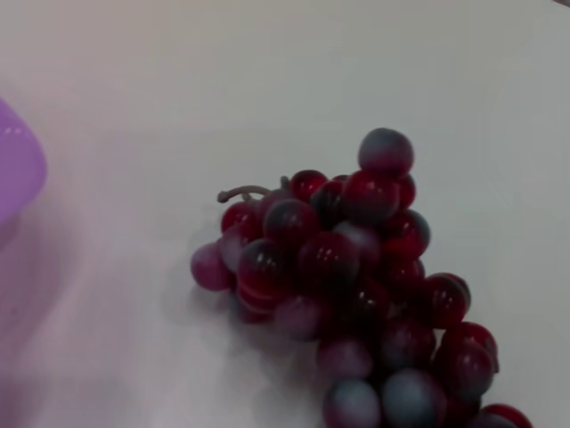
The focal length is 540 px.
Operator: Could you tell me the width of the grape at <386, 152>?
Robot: roughly 0.018 metres
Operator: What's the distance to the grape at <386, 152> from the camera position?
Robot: roughly 0.181 metres
